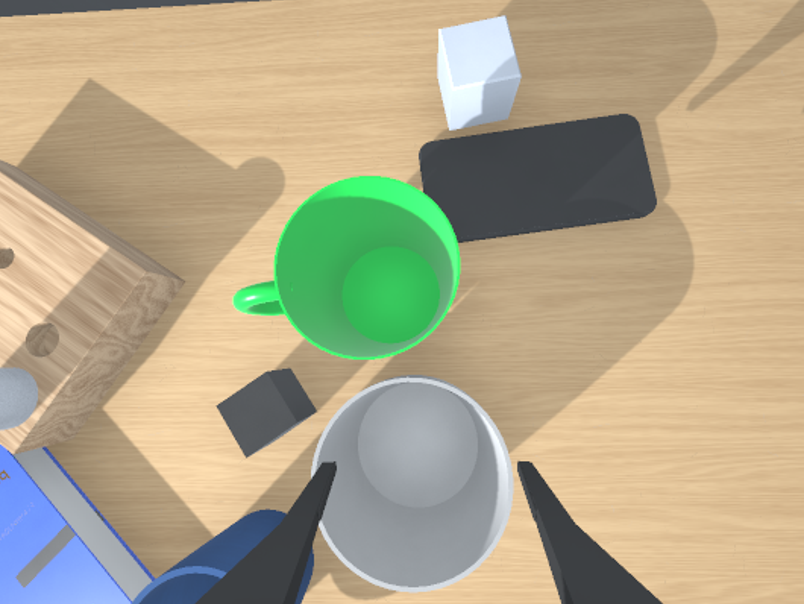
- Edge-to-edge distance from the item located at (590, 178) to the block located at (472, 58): 0.9 cm
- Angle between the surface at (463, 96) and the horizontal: 89°
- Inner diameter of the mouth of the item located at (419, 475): 9.3 cm
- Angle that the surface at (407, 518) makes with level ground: 80°
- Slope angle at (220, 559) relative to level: 86°
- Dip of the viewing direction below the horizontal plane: 81°
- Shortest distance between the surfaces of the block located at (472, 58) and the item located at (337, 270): 9.2 cm
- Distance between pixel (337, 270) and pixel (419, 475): 14.6 cm
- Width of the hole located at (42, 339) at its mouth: 2.2 cm
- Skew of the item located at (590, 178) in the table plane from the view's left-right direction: 7°
